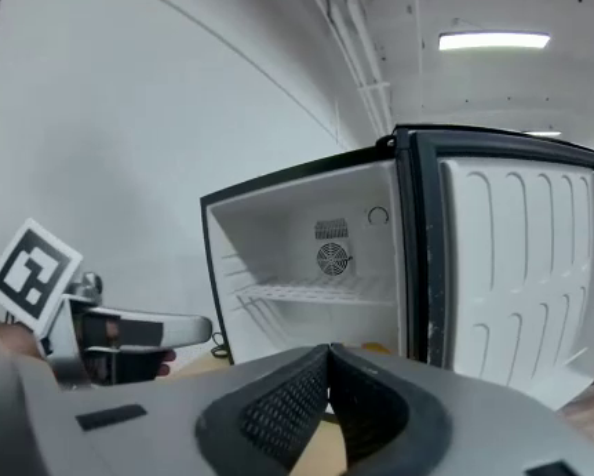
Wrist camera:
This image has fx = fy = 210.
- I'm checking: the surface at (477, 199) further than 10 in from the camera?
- nope
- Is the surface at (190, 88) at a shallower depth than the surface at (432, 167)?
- nope
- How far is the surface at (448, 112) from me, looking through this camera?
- 119.2 in
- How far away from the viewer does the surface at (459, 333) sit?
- 6.3 in
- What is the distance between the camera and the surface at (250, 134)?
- 38.0 in
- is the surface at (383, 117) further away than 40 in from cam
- yep
